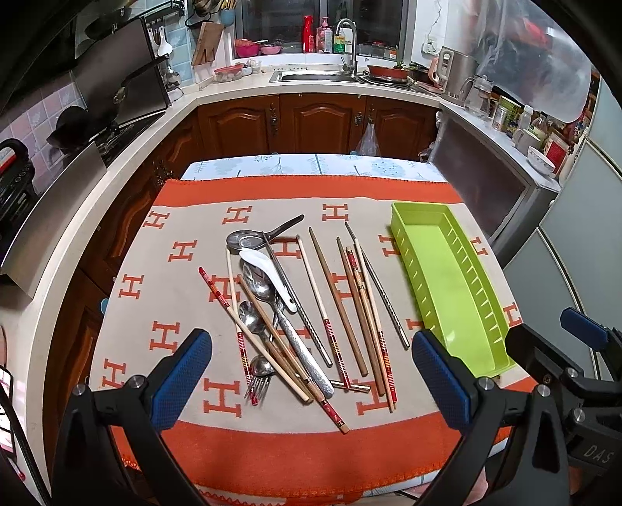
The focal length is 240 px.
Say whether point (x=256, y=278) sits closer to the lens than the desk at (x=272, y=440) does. No.
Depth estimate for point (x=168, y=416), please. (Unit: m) 0.063 metres.
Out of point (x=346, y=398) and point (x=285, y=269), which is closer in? Point (x=346, y=398).
